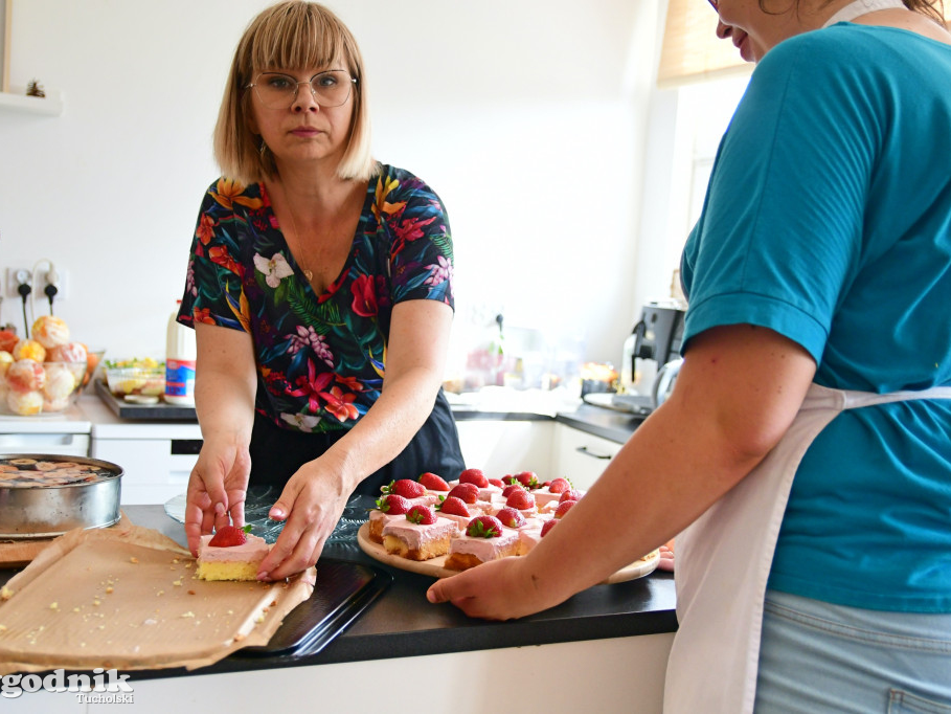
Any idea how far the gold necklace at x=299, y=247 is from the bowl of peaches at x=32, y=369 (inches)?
36.7 inches.

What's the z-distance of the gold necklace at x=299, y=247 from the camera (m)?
1.732 meters.

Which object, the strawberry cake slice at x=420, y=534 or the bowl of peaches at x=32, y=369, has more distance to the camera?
The bowl of peaches.

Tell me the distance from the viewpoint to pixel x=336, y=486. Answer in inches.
52.2 inches.

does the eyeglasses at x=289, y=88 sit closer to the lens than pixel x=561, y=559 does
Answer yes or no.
No.

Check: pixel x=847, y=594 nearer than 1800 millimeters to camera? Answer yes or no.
Yes.

